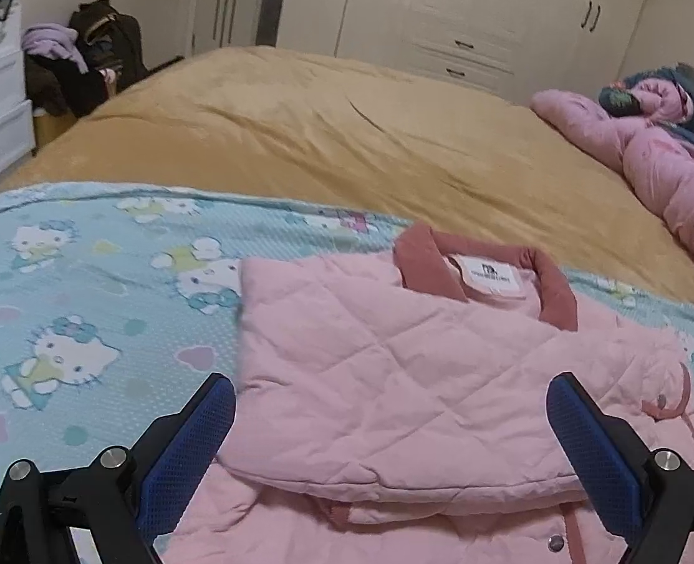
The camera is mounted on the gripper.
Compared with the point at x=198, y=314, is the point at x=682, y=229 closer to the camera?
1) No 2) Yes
1)
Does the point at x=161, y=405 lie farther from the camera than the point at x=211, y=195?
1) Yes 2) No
2)
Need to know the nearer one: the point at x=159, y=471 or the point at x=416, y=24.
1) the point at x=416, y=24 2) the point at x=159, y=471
2)
